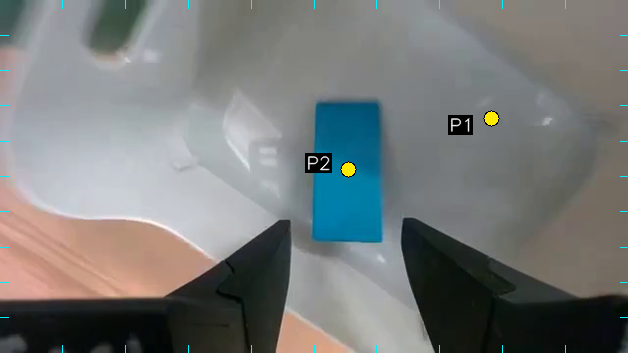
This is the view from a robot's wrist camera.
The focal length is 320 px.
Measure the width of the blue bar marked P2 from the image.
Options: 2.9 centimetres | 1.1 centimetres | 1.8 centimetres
2.9 centimetres
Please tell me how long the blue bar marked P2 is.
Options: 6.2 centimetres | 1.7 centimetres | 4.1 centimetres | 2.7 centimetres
6.2 centimetres
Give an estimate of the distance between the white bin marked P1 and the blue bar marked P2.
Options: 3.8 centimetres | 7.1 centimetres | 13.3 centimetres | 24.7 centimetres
7.1 centimetres
